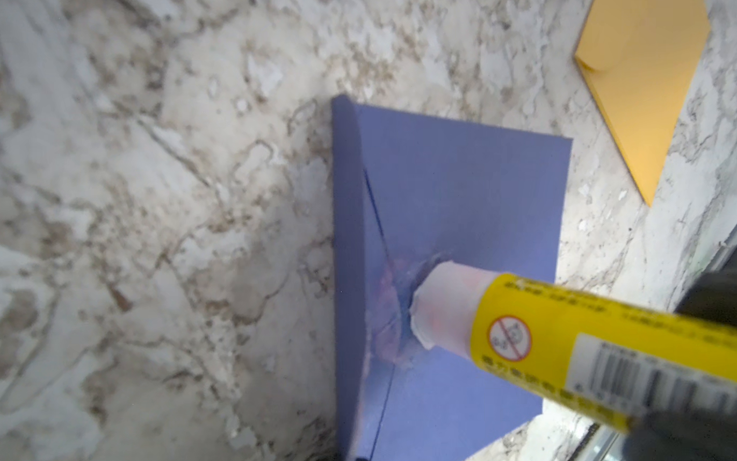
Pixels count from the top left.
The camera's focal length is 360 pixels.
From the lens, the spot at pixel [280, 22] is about 7.6 cm away.
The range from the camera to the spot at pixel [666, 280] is 24.4 cm.
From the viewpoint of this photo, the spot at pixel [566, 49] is 14.5 cm away.
